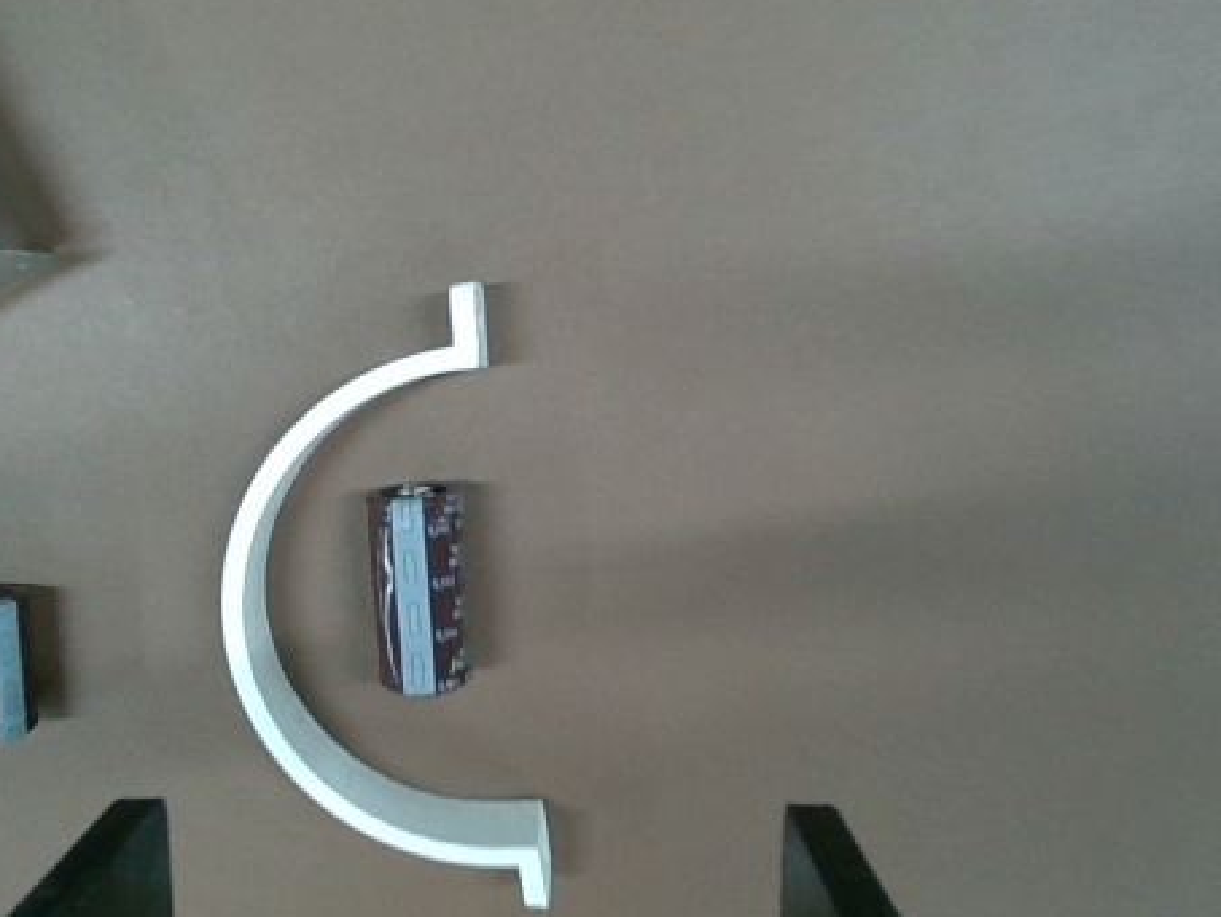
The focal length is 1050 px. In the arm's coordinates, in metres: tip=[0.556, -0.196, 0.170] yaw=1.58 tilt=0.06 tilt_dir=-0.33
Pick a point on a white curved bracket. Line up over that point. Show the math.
White curved bracket: at (248, 587)
Spot straight below the gripper: (520, 578)
Offset right in the picture ≈ -0.084 m
Offset up in the picture ≈ 0.003 m
Picture right, in the arm's axes = (cos(yaw), sin(yaw)) = (cos(1.58), sin(1.58)) = (-0.009, 1.000)
Picture up, in the arm's axes = (-sin(yaw), cos(yaw)) = (-1.000, -0.009)
Move = offset right × picture right + offset up × picture up = -0.084 × (-0.009, 1.000) + 0.003 × (-1.000, -0.009) = (-0.002, -0.084) m
Goal = tip + move = (0.556, -0.196) + (-0.002, -0.084) = (0.554, -0.280) m
Length of the move = √((-0.002)² + (-0.084)²) = 0.084 m
Lined up already (within 0.02 m)? 0.084 ≥ 0.02, so no
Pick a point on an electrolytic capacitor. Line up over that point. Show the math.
Electrolytic capacitor: at (420, 584)
Spot straight below the gripper: (520, 578)
Offset right in the picture ≈ -0.029 m
Offset up in the picture ≈ 0.006 m
Picture right, in the arm's axes = (cos(yaw), sin(yaw)) = (cos(1.58), sin(1.58)) = (-0.009, 1.000)
Picture up, in the arm's axes = (-sin(yaw), cos(yaw)) = (-1.000, -0.009)
Move = offset right × picture right + offset up × picture up = -0.029 × (-0.009, 1.000) + 0.006 × (-1.000, -0.009) = (-0.006, -0.029) m
Goal = tip + move = (0.556, -0.196) + (-0.006, -0.029) = (0.550, -0.225) m
Length of the move = √((-0.006)² + (-0.029)²) = 0.030 m
Lined up already (within 0.02 m)? 0.030 ≥ 0.02, so no
